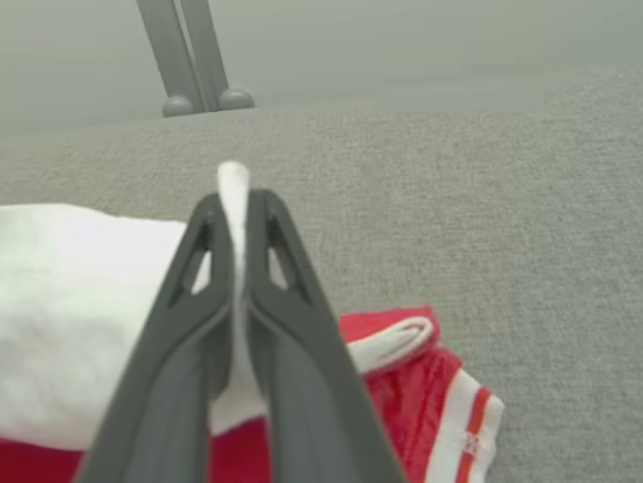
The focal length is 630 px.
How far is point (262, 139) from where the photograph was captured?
14.06 inches

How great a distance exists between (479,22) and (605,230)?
1.465ft

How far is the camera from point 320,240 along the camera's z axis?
27.8cm

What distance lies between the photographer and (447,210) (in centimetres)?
28.5

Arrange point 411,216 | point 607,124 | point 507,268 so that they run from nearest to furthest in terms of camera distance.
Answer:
point 507,268, point 411,216, point 607,124

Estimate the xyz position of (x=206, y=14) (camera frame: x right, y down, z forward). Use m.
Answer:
(-0.123, -0.247, 0.652)

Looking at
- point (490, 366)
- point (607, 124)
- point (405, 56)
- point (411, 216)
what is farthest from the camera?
point (405, 56)

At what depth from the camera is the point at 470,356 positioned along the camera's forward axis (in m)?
0.226

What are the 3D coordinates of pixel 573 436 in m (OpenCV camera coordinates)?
(0.071, 0.055, 0.203)

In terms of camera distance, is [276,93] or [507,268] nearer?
[507,268]

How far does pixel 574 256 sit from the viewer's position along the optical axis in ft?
0.839

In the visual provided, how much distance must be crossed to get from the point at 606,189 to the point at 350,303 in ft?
0.407

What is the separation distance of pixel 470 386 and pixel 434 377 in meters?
0.012

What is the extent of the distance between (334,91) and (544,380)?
0.537 meters

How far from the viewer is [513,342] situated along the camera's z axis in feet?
0.750

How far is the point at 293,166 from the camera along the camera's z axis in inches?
12.91

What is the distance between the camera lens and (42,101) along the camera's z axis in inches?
28.58

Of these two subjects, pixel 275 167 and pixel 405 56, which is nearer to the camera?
pixel 275 167

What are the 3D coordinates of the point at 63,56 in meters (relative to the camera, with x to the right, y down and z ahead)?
(-0.304, -0.216, 0.687)

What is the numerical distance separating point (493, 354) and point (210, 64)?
55.5cm

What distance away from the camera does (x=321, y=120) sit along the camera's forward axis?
0.371 m

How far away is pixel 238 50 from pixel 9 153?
13.66 inches
